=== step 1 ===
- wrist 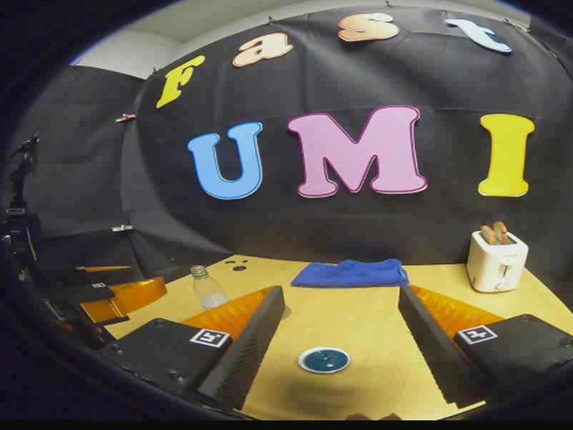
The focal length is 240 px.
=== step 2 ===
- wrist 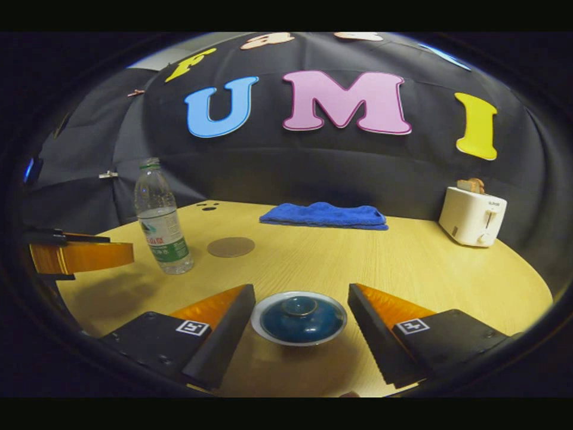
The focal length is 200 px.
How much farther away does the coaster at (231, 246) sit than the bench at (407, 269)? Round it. 12 cm
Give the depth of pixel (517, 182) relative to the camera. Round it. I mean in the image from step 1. 39 cm
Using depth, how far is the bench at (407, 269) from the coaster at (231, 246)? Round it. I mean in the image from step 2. 36 cm
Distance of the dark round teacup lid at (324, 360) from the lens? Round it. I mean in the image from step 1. 37 cm
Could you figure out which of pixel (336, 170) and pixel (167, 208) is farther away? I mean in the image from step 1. pixel (167, 208)
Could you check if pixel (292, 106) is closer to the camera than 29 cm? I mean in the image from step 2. no
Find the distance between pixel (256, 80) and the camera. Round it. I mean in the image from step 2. 51 cm
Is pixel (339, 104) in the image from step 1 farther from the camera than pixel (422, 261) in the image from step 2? yes
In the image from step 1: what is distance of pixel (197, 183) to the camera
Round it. 92 cm
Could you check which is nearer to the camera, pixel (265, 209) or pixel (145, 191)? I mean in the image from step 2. pixel (145, 191)
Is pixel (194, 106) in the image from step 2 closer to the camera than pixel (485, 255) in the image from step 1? no
